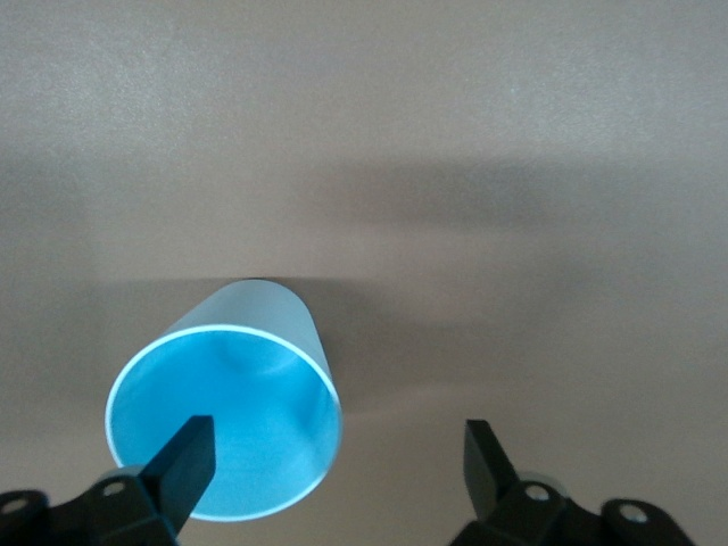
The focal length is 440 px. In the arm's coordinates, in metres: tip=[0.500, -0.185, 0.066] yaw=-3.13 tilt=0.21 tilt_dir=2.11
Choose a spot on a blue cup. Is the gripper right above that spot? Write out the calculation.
Blue cup: at (241, 361)
Spot straight below the gripper: (339, 444)
Offset right in the image: about -0.048 m
Offset up in the image: about 0.002 m
Image right, in the arm's axes = (cos(yaw), sin(yaw)) = (cos(-3.13), sin(-3.13)) = (-1.000, -0.012)
Image up, in the arm's axes = (-sin(yaw), cos(yaw)) = (0.012, -1.000)
Move = offset right * image right + offset up * image up = -0.048 * (-1.000, -0.012) + 0.002 * (0.012, -1.000) = (0.048, -0.001) m
Target = tip + move = (0.500, -0.185) + (0.048, -0.001) = (0.548, -0.186) m
Distance to move = sqrt(0.048^2 + (-0.001)^2) = 0.048 m
Lined up (within 0.02 m)? 0.048 >= 0.02, so no
